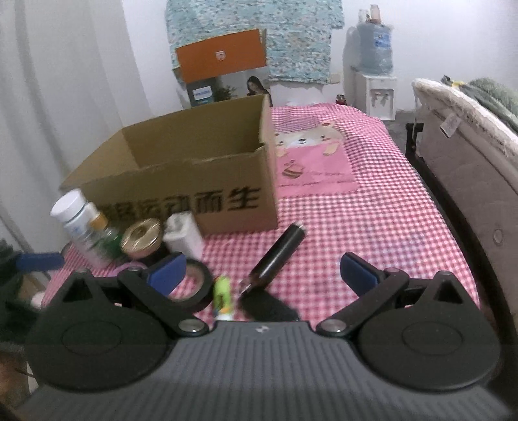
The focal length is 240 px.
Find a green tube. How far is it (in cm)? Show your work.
Position in the image: (223, 293)
Endpoints: (212, 299), (232, 298)
Apparent size = sqrt((232 - 212)**2 + (299 - 298)**2) = 20 px
Physical size ~ 1.8 cm
Distance = focal length * physical size / apparent size = 240 * 1.8 / 20 = 21.6 cm
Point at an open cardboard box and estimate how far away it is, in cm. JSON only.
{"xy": [181, 181], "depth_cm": 22.0}
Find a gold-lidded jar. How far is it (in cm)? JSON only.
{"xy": [140, 238], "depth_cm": 23.5}
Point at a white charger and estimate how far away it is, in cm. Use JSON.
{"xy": [182, 233], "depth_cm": 22.5}
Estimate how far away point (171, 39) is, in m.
1.399
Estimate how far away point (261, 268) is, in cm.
20.6
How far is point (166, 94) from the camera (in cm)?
146.0
